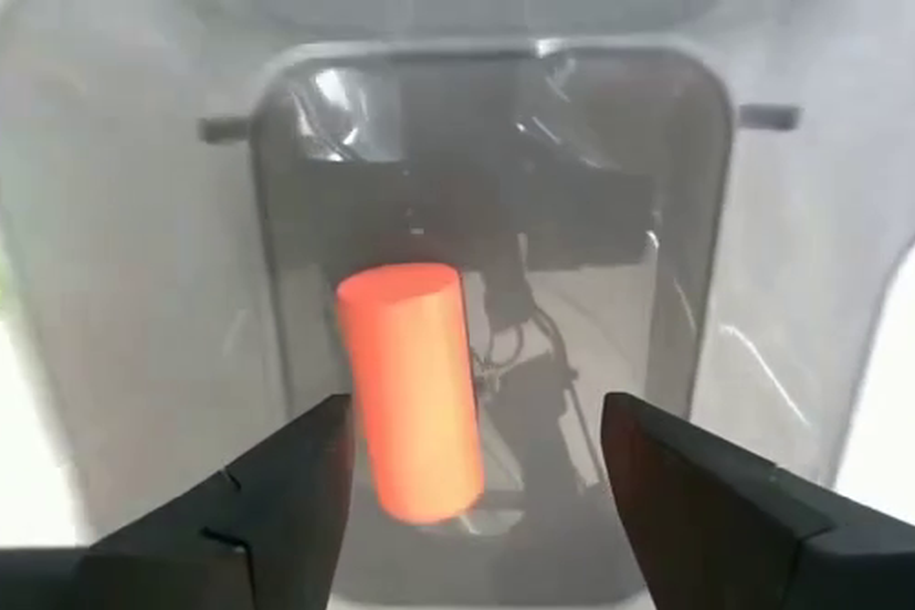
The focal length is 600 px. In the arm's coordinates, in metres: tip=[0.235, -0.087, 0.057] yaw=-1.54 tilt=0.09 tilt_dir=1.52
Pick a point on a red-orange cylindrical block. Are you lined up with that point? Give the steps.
Red-orange cylindrical block: at (426, 444)
Spot straight below the gripper: (493, 312)
Offset right in the image ≈ -0.015 m
Offset up in the image ≈ -0.017 m
Image right, in the arm's axes = (cos(yaw), sin(yaw)) = (cos(-1.54), sin(-1.54)) = (0.031, -1.000)
Image up, in the arm's axes = (-sin(yaw), cos(yaw)) = (1.000, 0.031)
Move = offset right * image right + offset up * image up = -0.015 * (0.031, -1.000) + (-0.017) * (1.000, 0.031) = (-0.017, 0.014) m
New position = tip + move = (0.235, -0.087) + (-0.017, 0.014) = (0.218, -0.073) m
Distance to move = sqrt((-0.017)^2 + 0.014^2) = 0.022 m
Lined up (within 0.02 m)? 0.022 >= 0.02, so no
